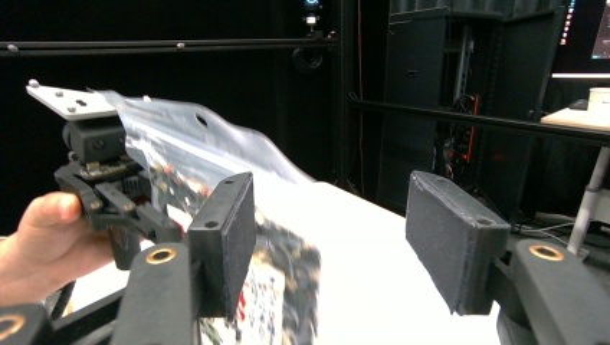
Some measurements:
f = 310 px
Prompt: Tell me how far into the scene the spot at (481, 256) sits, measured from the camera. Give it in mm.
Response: 70 millimetres from the camera.

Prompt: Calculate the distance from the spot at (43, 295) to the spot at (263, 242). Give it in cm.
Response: Around 26.2 centimetres.

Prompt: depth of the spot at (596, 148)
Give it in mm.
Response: I'd say 1613 millimetres.

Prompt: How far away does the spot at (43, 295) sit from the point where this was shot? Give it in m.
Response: The camera is 0.285 metres from the spot at (43, 295).

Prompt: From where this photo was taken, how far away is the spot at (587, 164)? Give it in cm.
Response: 165.8 centimetres from the camera.

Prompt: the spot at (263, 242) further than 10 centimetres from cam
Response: yes

